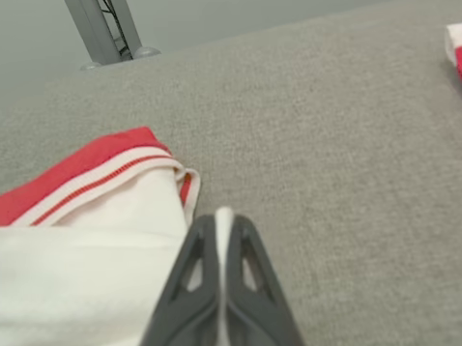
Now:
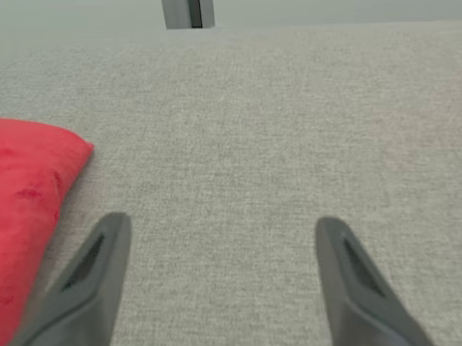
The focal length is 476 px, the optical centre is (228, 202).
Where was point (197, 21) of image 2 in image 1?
[124, 49]
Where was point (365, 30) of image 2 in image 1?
[282, 37]
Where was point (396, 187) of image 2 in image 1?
[326, 262]
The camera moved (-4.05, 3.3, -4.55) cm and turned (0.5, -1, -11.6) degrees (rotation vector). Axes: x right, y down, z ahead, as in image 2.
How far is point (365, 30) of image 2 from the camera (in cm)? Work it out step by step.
Match in image 1: (282, 37)
Lens distortion: small
Without the rotation = (282, 37) rotated by (-0.5, 1, 11.6) degrees = (322, 56)
Disparity in x = 322 − 365 = -43 px
Pixels from centre = 322 − 228 = 94 px
Depth = (focal length × move right − pixels from centre × move ahead) ÷ disparity = (476 × (-4.05) − 94 × (-4.55)) ÷ (-43) = (-1927.8 − (-427.7)) ÷ (-43) = -1500.1 ÷ (-43) = 34.9 cm
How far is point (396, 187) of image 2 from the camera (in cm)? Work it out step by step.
Match in image 1: (326, 262)
Lens distortion: small
Without the rotation = (326, 262) rotated by (-0.5, 1, 11.6) degrees = (320, 286)
Disparity in y = 286 − 187 = 99 px
Pixels from centre = 286 − 202 = 84 px
Depth = (focal length × move down − pixels from centre × move ahead) ÷ disparity = (476 × 3.3 − 84 × (-4.55)) ÷ 99 = (1570.8 − (-382.2)) ÷ 99 = 1953 ÷ 99 = 19.7 cm
